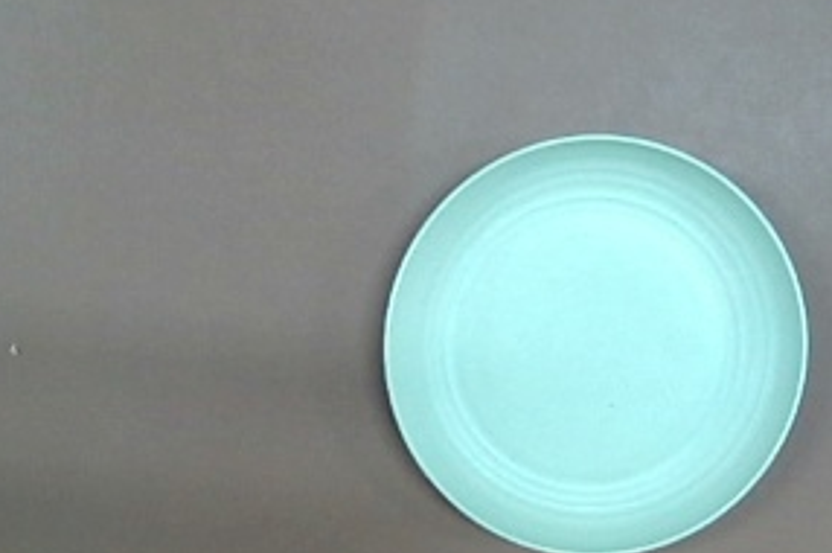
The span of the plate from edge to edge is 227 mm.
